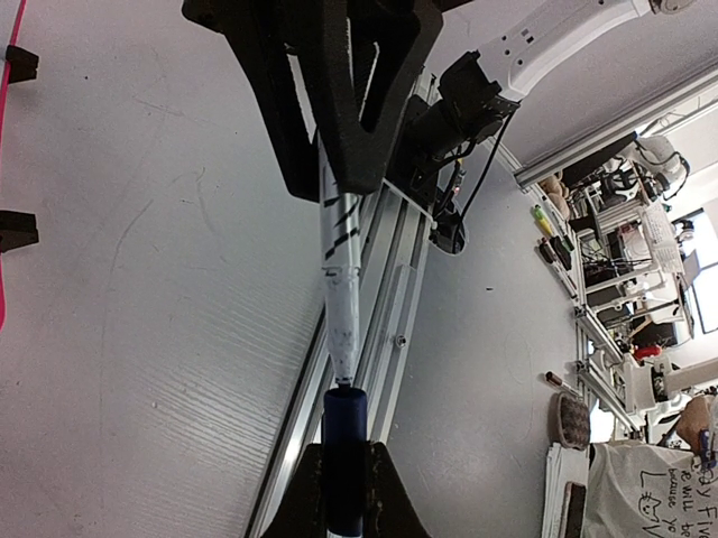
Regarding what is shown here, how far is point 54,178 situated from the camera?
21.9 centimetres

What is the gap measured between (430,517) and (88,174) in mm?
421

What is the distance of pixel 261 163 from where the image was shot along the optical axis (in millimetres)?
343

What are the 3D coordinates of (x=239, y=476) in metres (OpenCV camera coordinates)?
(-0.078, 0.152, 0.234)

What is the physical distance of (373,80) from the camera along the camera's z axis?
0.106m

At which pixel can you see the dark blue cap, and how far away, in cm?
(344, 416), 8.7 cm

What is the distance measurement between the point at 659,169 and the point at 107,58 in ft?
7.079

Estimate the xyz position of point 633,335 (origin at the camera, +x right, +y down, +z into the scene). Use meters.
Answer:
(3.064, 0.793, 3.297)

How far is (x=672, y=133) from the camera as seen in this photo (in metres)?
1.367

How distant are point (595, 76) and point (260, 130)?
54.3 centimetres

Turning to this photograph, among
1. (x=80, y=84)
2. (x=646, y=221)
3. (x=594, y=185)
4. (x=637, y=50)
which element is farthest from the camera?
(x=594, y=185)

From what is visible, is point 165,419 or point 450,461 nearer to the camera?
point 165,419

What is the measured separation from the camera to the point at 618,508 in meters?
0.530

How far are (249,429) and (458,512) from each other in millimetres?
242

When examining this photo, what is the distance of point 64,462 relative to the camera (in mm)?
168

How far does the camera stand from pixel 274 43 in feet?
0.302

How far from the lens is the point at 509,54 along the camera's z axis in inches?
13.08

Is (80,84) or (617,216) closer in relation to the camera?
(80,84)
